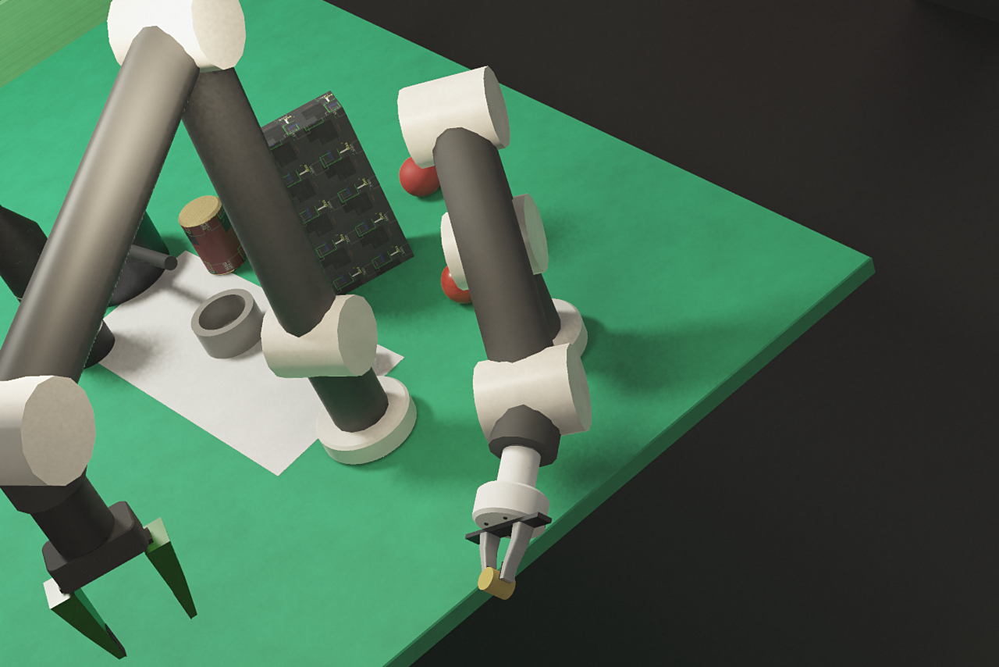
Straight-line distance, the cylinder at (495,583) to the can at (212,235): ninety-seven centimetres.
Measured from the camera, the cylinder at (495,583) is one hundred fifty-seven centimetres away.
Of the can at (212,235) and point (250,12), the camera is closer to the can at (212,235).
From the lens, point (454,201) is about one hundred seventy-five centimetres away.
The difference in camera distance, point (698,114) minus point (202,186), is ninety centimetres.
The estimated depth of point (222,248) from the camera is two hundred thirty-four centimetres.
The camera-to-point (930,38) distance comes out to three hundred forty-two centimetres.
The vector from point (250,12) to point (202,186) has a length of fifty-nine centimetres.
